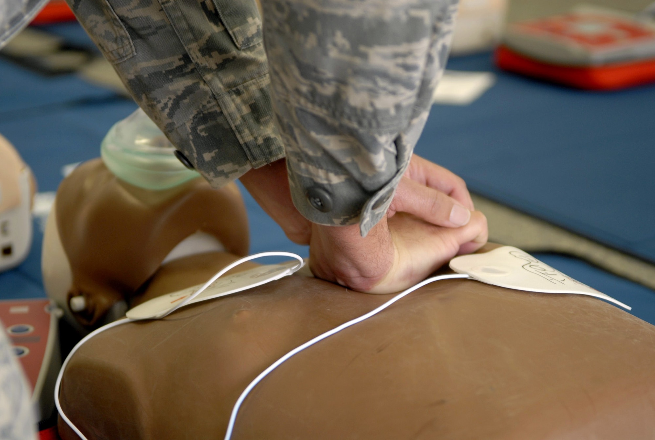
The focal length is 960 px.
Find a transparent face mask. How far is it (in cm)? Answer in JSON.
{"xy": [143, 154], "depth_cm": 86.0}
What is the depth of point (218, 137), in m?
0.764
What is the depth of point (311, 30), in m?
0.575
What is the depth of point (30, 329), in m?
0.830
